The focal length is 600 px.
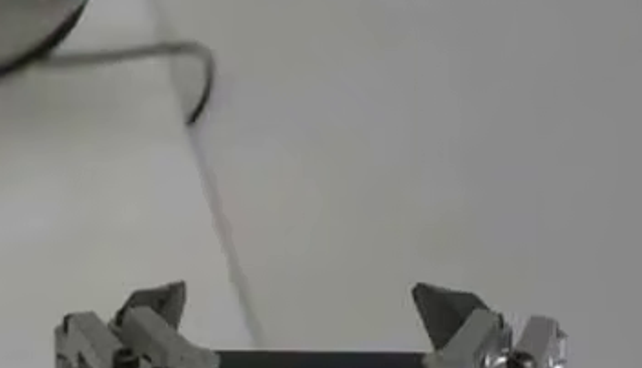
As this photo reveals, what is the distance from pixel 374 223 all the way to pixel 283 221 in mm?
100

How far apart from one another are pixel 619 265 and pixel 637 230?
23mm

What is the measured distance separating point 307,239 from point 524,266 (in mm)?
183

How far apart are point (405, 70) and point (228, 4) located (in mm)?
215

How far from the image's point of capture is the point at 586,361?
0.37m

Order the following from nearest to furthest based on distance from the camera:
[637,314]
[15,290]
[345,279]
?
[637,314] < [15,290] < [345,279]

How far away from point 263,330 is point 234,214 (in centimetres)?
11.0

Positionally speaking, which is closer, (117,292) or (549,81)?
(549,81)

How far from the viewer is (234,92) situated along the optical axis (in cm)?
56.9

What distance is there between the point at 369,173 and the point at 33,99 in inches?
10.62

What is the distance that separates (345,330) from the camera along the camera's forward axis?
48.7cm

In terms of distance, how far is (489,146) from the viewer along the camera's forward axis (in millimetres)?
407

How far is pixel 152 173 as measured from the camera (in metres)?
0.51

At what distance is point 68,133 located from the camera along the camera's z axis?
463 millimetres

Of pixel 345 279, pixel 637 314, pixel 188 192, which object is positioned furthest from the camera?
pixel 188 192

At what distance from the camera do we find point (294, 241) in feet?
1.72

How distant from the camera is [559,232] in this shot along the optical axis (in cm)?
38.0

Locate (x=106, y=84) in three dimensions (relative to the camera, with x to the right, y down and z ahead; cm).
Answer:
(-19.0, -8.8, 51.0)

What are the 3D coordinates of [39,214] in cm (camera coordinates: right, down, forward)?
(-20.5, 2.2, 42.0)

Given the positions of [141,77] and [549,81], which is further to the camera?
[141,77]

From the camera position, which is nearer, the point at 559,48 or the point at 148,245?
the point at 559,48

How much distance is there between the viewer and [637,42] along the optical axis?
351mm

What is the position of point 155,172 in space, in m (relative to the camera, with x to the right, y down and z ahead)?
(-0.145, -0.011, 0.514)
